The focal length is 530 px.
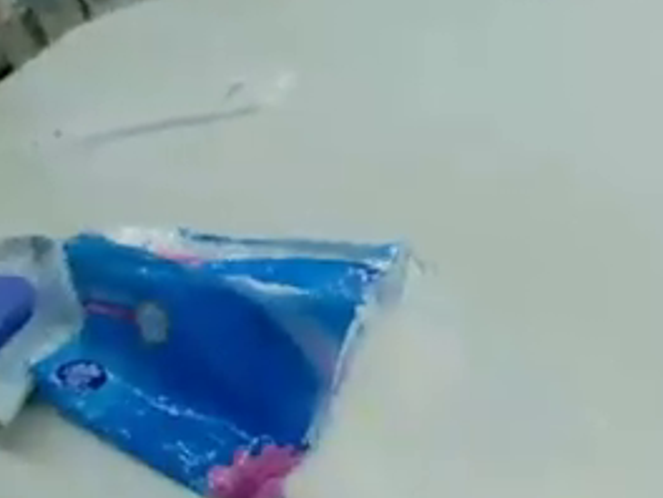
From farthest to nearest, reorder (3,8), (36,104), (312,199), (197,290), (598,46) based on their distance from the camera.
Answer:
(3,8) > (36,104) > (598,46) > (312,199) > (197,290)

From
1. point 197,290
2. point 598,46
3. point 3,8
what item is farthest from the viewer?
point 3,8

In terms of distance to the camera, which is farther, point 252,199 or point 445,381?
point 252,199

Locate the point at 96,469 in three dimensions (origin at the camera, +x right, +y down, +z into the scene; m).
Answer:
(-0.085, 0.081, 0.169)

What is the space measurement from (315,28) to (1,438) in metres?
0.407

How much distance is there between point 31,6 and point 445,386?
390.5 centimetres

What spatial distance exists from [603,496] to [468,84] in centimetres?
24.3

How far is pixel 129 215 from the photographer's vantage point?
29.7 centimetres

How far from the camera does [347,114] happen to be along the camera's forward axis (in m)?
0.309

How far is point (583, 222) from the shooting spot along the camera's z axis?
0.196 m

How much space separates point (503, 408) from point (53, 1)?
12.652 feet

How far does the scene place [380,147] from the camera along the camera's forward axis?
27.4 cm

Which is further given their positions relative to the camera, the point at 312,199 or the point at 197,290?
the point at 312,199

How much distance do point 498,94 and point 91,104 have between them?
0.407 meters

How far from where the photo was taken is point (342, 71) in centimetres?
36.1

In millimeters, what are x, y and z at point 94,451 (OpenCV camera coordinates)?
(-88, 76, 175)

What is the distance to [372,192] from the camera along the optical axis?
247 mm

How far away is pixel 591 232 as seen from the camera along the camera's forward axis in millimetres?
191

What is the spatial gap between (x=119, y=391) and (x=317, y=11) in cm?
43.0

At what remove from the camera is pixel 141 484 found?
0.160 meters

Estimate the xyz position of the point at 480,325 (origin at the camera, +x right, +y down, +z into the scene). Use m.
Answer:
(0.052, 0.025, 0.176)

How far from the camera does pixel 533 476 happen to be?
0.433 feet

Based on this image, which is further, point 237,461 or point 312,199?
point 312,199
